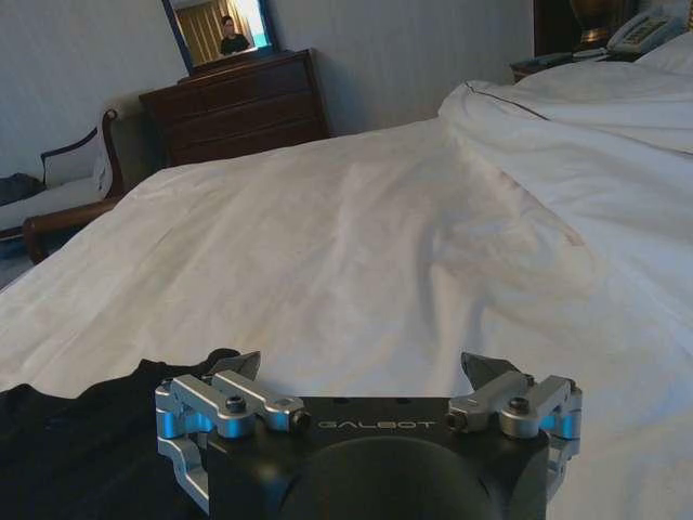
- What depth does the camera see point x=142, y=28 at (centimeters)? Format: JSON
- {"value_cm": 299}
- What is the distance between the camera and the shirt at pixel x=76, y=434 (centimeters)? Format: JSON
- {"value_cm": 44}
